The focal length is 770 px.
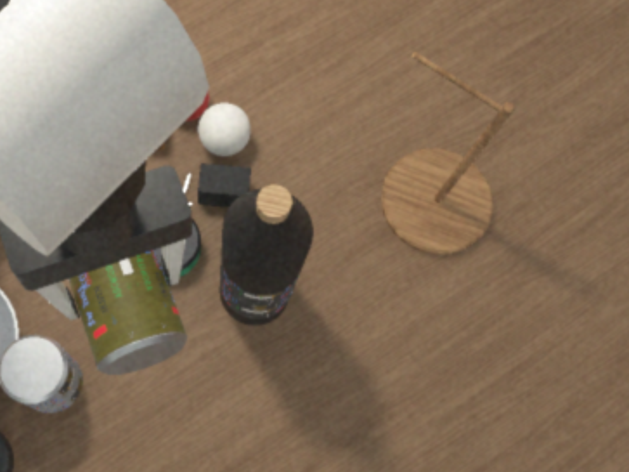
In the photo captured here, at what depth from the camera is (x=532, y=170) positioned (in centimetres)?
105.8

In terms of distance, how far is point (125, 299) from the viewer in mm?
563

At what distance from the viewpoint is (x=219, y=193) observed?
0.941 metres

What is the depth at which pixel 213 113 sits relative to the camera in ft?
3.135

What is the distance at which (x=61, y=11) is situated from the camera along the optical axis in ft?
0.983

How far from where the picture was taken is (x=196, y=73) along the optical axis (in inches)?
13.19

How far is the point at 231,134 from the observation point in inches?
37.54
